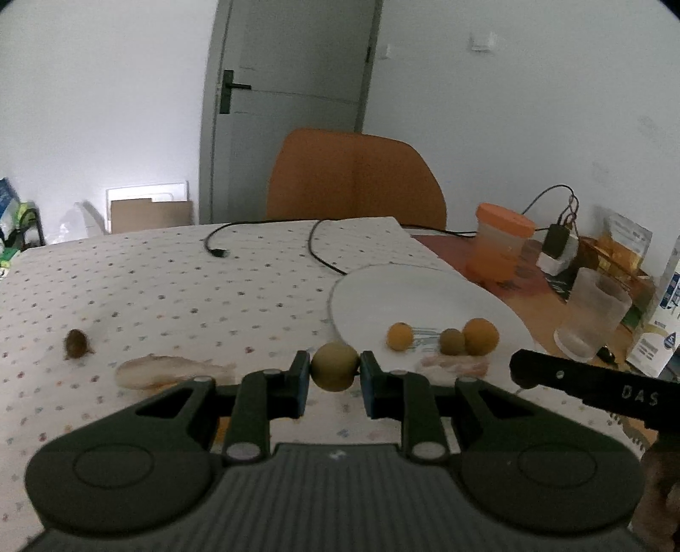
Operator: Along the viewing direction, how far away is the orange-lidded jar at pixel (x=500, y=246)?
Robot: 43.1 centimetres
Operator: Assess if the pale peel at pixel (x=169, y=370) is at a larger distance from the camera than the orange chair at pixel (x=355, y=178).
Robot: no
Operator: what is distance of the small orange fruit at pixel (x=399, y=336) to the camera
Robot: 27.3 centimetres
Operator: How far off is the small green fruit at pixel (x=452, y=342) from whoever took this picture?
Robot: 27.4 centimetres
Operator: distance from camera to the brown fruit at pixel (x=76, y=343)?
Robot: 19.8 centimetres
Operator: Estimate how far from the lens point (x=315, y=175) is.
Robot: 68.5 centimetres
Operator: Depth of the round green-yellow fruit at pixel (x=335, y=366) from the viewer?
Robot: 13.6 centimetres
